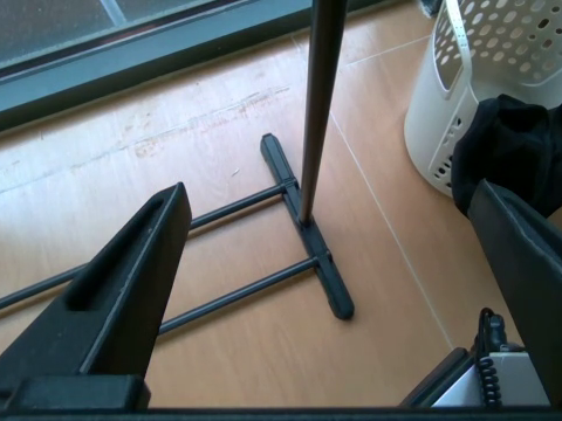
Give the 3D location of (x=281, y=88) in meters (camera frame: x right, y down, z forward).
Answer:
(0.003, -0.280, 0.875)

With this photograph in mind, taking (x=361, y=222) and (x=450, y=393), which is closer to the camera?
(x=450, y=393)

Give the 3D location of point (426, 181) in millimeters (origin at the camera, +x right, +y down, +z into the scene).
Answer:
(309, -61, 790)

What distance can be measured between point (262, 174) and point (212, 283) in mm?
243

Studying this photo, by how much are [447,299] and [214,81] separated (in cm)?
68.7

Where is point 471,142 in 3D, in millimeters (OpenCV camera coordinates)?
(240, -87, 467)

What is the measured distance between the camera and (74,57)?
2.794 feet

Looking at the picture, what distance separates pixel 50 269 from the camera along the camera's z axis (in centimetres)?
75.4

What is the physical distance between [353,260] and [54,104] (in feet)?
2.309

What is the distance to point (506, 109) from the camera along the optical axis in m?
0.464

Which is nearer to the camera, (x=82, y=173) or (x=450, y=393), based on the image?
(x=450, y=393)

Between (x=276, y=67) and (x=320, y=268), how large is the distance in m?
0.486

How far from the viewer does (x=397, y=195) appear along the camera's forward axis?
785 millimetres

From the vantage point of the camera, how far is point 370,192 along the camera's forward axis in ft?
2.594

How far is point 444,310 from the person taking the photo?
2.295ft

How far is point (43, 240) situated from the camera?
77.5 cm

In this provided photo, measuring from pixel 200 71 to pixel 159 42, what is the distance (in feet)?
0.339

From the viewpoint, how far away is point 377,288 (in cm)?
72.2

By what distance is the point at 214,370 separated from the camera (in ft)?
2.245

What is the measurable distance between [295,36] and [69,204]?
2.046 feet
